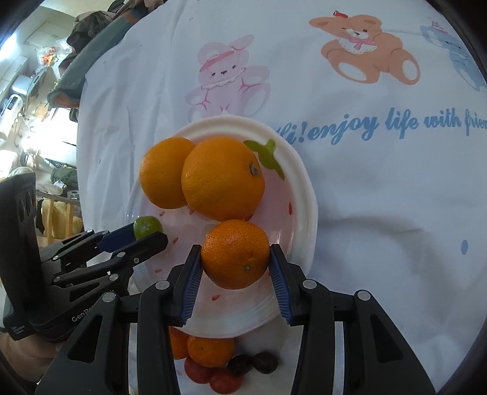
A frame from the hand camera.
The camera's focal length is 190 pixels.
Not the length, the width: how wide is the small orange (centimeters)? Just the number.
3.9
